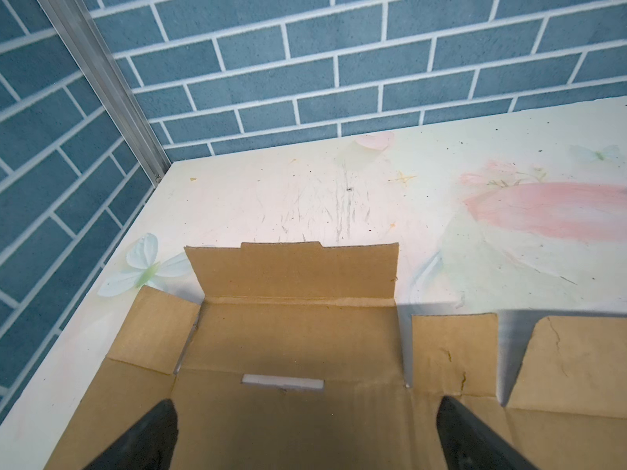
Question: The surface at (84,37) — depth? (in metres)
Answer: 0.345 m.

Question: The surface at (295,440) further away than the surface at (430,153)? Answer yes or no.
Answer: No.

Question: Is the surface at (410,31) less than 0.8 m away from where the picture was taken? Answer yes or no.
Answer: Yes.

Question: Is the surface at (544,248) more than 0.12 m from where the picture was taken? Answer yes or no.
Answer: Yes.

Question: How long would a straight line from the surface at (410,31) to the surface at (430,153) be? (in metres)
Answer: 0.147 m.

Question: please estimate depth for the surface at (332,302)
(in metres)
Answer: 0.204 m.

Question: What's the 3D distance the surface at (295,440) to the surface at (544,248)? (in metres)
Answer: 0.235 m.

